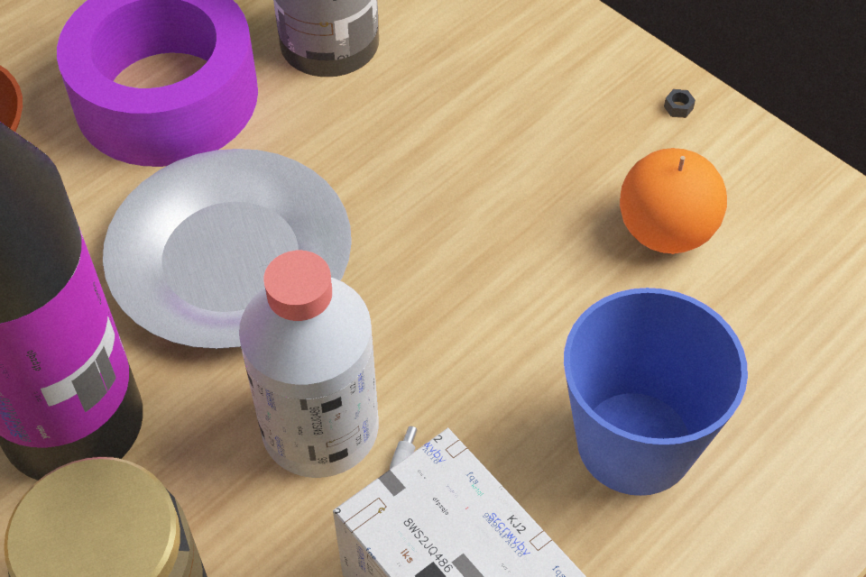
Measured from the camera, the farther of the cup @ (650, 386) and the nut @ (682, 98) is the nut.
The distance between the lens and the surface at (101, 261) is 78.0 centimetres.
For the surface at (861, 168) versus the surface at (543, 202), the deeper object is the surface at (861, 168).
